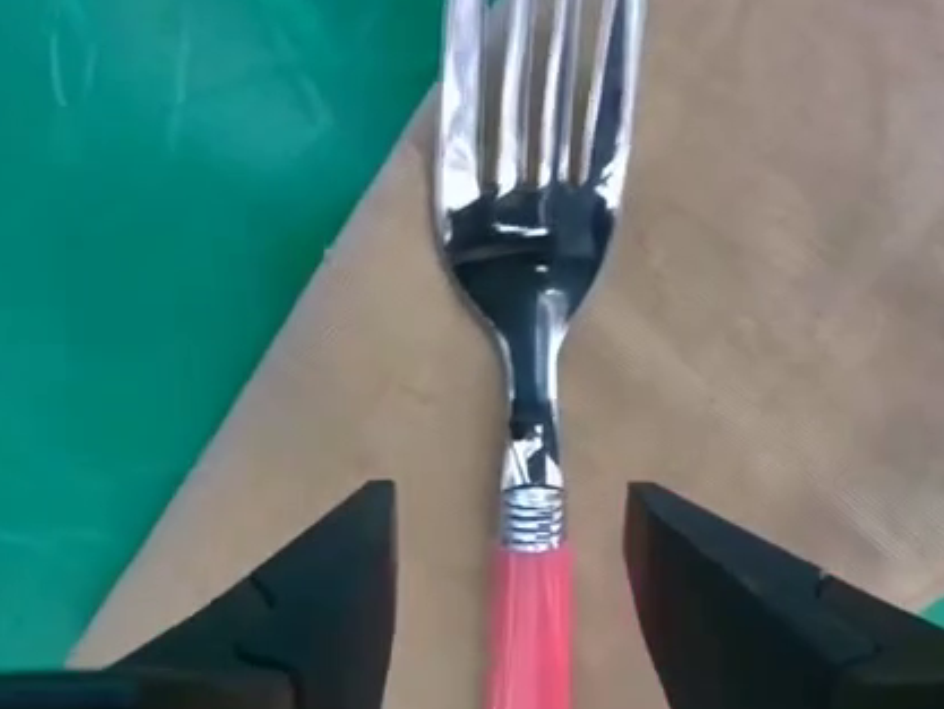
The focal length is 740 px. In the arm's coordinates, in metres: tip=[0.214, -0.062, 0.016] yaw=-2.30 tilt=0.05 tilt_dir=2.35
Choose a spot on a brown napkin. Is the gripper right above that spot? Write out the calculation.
Brown napkin: pixel (829, 277)
Where the gripper would land: (526, 471)
Error right in the picture ≈ 0.044 m
Error up in the picture ≈ 0.033 m
Picture right, in the arm's axes = (cos(yaw), sin(yaw)) = (cos(-2.30), sin(-2.30)) = (-0.666, -0.746)
Picture up, in the arm's axes = (-sin(yaw), cos(yaw)) = (0.746, -0.666)
Move = error right × picture right + error up × picture up = 0.044 × (-0.666, -0.746) + 0.033 × (0.746, -0.666) = (-0.005, -0.055) m
Target = tip + move = (0.214, -0.062) + (-0.005, -0.055) = (0.209, -0.117) m
Length of the move = √((-0.005)² + (-0.055)²) = 0.055 m
Lined up (within 0.02 m)? 0.055 ≥ 0.02, so no
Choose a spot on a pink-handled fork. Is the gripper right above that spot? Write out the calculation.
Pink-handled fork: pixel (533, 252)
Where the gripper would land: (526, 471)
Error right in the picture ≈ 0.000 m
Error up in the picture ≈ 0.036 m
Picture right, in the arm's axes = (cos(yaw), sin(yaw)) = (cos(-2.30), sin(-2.30)) = (-0.666, -0.746)
Picture up, in the arm's axes = (-sin(yaw), cos(yaw)) = (0.746, -0.666)
Move = error right × picture right + error up × picture up = 0.000 × (-0.666, -0.746) + 0.036 × (0.746, -0.666) = (0.027, -0.024) m
Target = tip + move = (0.214, -0.062) + (0.027, -0.024) = (0.241, -0.086) m
Length of the move = √(0.027² + (-0.024)²) = 0.036 m
Lined up (within 0.02 m)? 0.036 ≥ 0.02, so no
